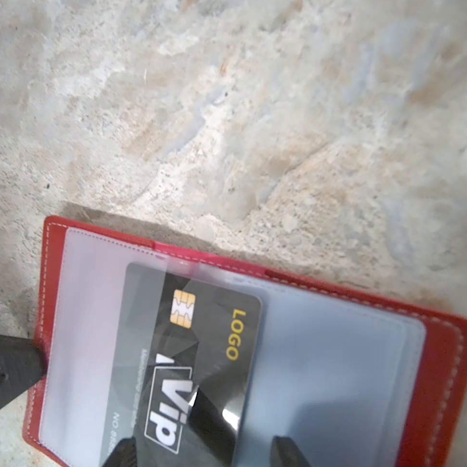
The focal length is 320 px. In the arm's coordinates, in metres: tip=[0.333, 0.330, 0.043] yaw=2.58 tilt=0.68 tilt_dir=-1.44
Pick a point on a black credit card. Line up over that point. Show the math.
Black credit card: pixel (188, 323)
Where the gripper would land: (226, 429)
Gap right in the image ≈ -0.015 m
Gap up in the image ≈ 0.035 m
Image right, in the arm's axes = (cos(yaw), sin(yaw)) = (cos(2.58), sin(2.58)) = (-0.846, 0.533)
Image up, in the arm's axes = (-sin(yaw), cos(yaw)) = (-0.533, -0.846)
Move = gap right · image right + gap up · image up = -0.015 · (-0.846, 0.533) + 0.035 · (-0.533, -0.846) = (-0.006, -0.038) m
Target = tip + move = (0.333, 0.330) + (-0.006, -0.038) = (0.327, 0.292) m
Distance to move = √((-0.006)² + (-0.038)²) = 0.038 m
Lined up before the move (within 0.02 m)? 0.038 ≥ 0.02, so no
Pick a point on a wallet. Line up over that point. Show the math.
Wallet: pixel (205, 353)
Where the gripper would land: (226, 429)
Gap right in the image ≈ -0.008 m
Gap up in the image ≈ 0.024 m
Image right, in the arm's axes = (cos(yaw), sin(yaw)) = (cos(2.58), sin(2.58)) = (-0.846, 0.533)
Image up, in the arm's axes = (-sin(yaw), cos(yaw)) = (-0.533, -0.846)
Move = gap right · image right + gap up · image up = -0.008 · (-0.846, 0.533) + 0.024 · (-0.533, -0.846) = (-0.006, -0.025) m
Target = tip + move = (0.333, 0.330) + (-0.006, -0.025) = (0.327, 0.305) m
Distance to move = √((-0.006)² + (-0.025)²) = 0.026 m
Lined up before the move (within 0.02 m)? 0.026 ≥ 0.02, so no
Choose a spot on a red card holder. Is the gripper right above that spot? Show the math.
Red card holder: pixel (452, 335)
Where the gripper would land: (226, 429)
Gap right in the image ≈ 0.064 m
Gap up in the image ≈ 0.035 m
Image right, in the arm's axes = (cos(yaw), sin(yaw)) = (cos(2.58), sin(2.58)) = (-0.846, 0.533)
Image up, in the arm's axes = (-sin(yaw), cos(yaw)) = (-0.533, -0.846)
Move = gap right · image right + gap up · image up = 0.064 · (-0.846, 0.533) + 0.035 · (-0.533, -0.846) = (-0.073, 0.005) m
Target = tip + move = (0.333, 0.330) + (-0.073, 0.005) = (0.260, 0.335) m
Distance to move = √((-0.073)² + 0.005²) = 0.073 m
Lined up (within 0.02 m)? 0.073 ≥ 0.02, so no
